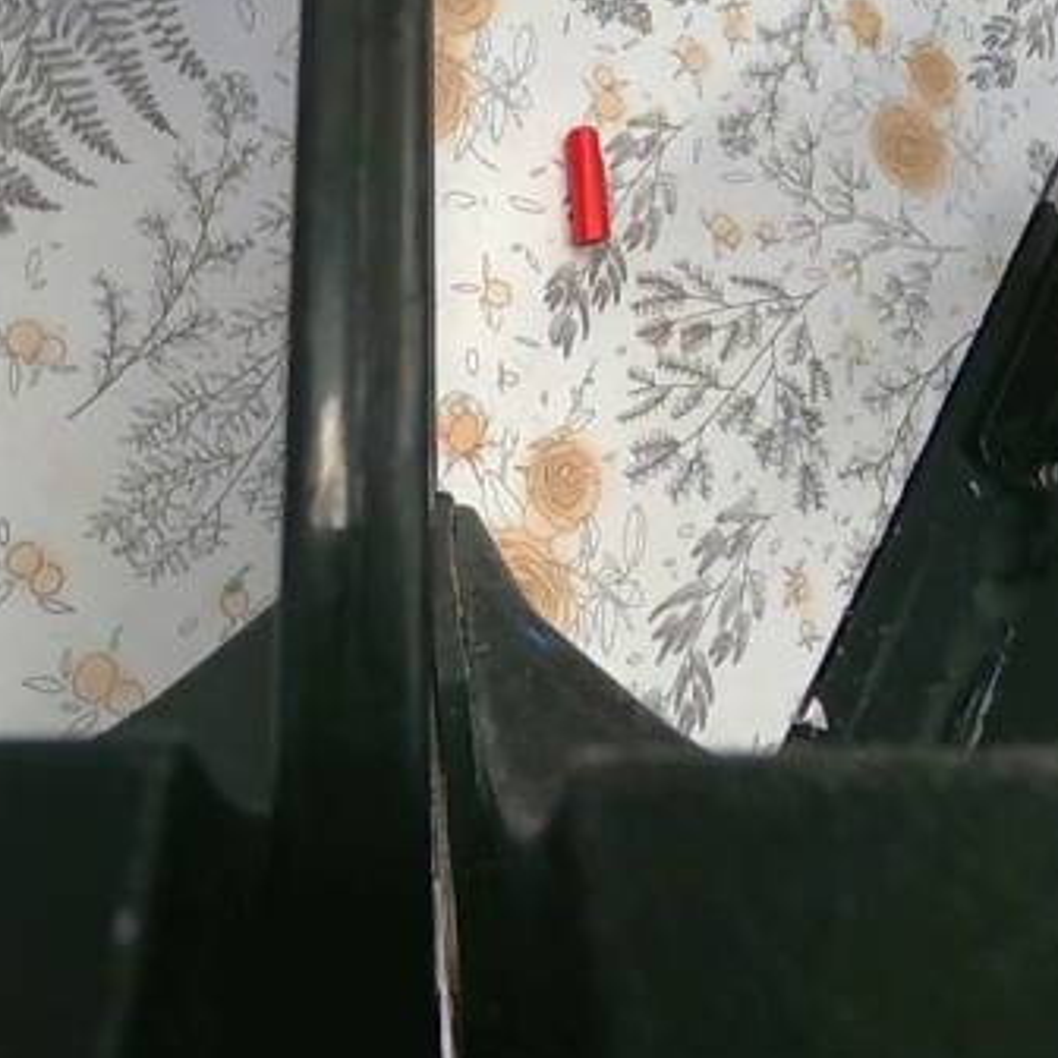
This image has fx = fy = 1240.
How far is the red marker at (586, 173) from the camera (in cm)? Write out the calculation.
Real span ≈ 4.1 cm
Edge pixels: (582, 127), (593, 243)
Span in pixels = √((593 - 582)² + (243 - 127)²) = 117 px
Distance = focal length · real span / span in pixels = 1240 · 4.1 / 117 = 43.5 cm
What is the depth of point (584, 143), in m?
0.423
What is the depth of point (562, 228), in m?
0.422
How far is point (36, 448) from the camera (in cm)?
33.6
